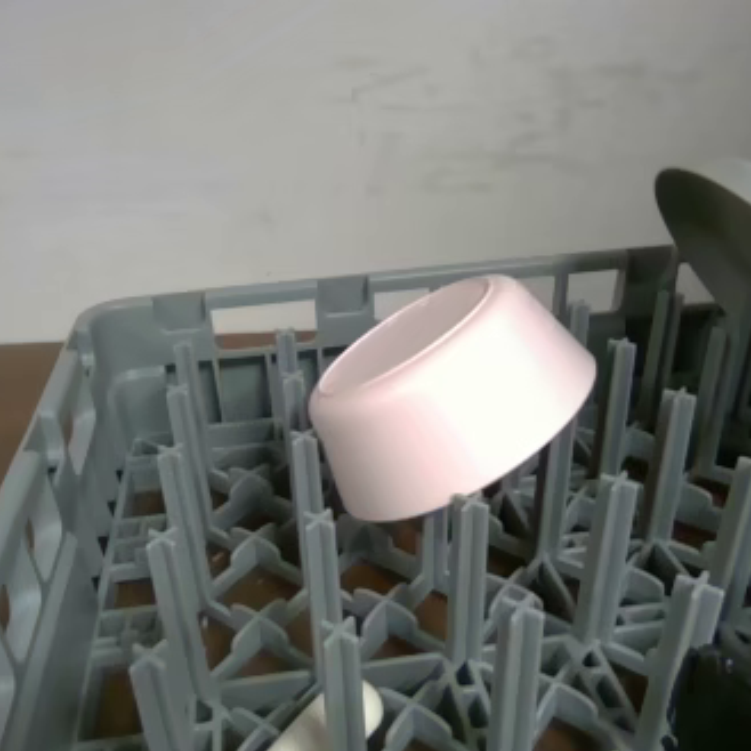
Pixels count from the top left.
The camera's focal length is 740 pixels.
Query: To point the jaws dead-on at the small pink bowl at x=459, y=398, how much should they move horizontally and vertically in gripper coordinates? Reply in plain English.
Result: You'd move 4.6 cm right and 3.4 cm down.
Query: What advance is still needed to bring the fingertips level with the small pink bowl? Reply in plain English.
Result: Estimated 16.8 cm.
